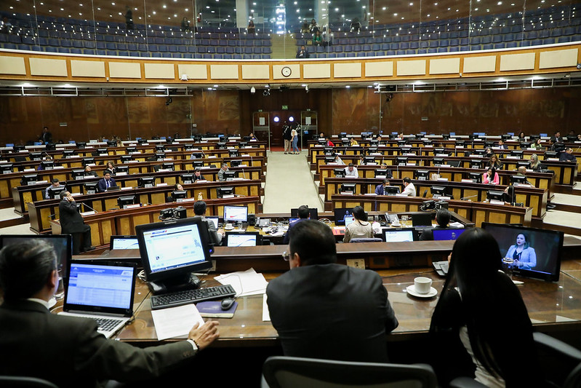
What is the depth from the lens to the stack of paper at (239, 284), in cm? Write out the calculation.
Edge pixels: (215, 280), (262, 274)
True size across the line of sight ≈ 29.7 cm
Size in pixels = √((262 − 215)² + (280 − 274)²) = 47 px
Focal length ≈ 400 px
Depth = focal length × true size ÷ size in pixels = 400 × 29.7 ÷ 47 = 252.8 cm
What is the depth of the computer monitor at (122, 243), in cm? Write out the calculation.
Edge pixels: (109, 242), (138, 242)
True size across the line of sight ≈ 30.3 cm
Size in pixels = 138 − 109 = 29 px
Depth = focal length × true size ÷ size in pixels = 400 × 30.3 ÷ 29 = 417.9 cm
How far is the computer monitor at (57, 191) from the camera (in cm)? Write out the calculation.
Edge pixels: (48, 190), (65, 190)
True size across the line of sight ≈ 35.4 cm
Size in pixels = 65 − 48 = 17 px
Depth = focal length × true size ÷ size in pixels = 400 × 35.4 ÷ 17 = 832.9 cm
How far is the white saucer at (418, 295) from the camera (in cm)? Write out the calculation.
Edge pixels: (405, 290), (437, 293)
True size across the line of sight ≈ 18.5 cm
Size in pixels = √((437 − 405)² + (293 − 290)²) = 32 px
Depth = focal length × true size ÷ size in pixels = 400 × 18.5 ÷ 32 = 231.2 cm
